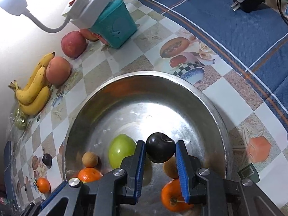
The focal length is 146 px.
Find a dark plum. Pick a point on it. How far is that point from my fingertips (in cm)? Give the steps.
Where the fingertips would meet: at (160, 147), depth ≈ 12.9 cm
Dark plum: at (160, 150), depth ≈ 11.7 cm
Ahead = object depth - fingertip depth = 11.7 - 12.9 = -1.2 cm
Right of the fingertips ≈ 0.1 cm
Down from the fingertips ≈ -0.1 cm
Distance = √(ahead² + right² + down²) = √((-1.2)² + 0.1² + (-0.1)²) = 1.2 cm
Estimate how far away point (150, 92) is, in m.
0.194
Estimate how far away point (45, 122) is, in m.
0.293
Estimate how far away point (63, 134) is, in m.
0.252
